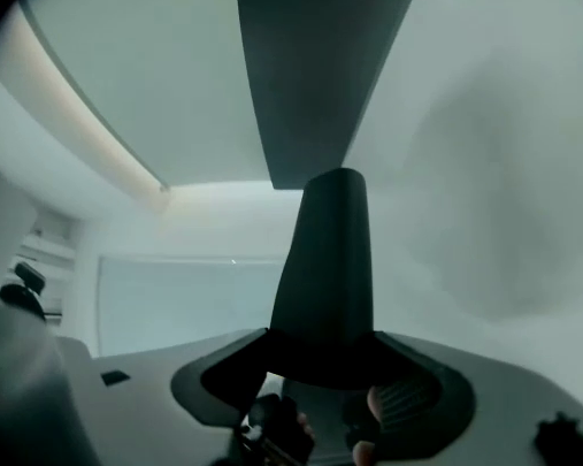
Which has the larger distance to the camera, the surface at (171, 157) or the surface at (313, 113)? -> surface at (171, 157)
Less than 180 cm from the camera: is that where the surface at (260, 200) is? -> yep
Is the surface at (265, 165) in front of the surface at (453, 186), as seen from the camera? -> nope
From this vantage point, how far off is the surface at (398, 162)? [centimetres] Leave out the unit. -> 21.9
What's the straight distance from the surface at (171, 157) over to the surface at (265, 165)? [centimetres] Leave out the unit. -> 46.2
Checking: how far is the surface at (194, 318) from my camera right now? [centimetres] Leave out the unit. -> 85.3
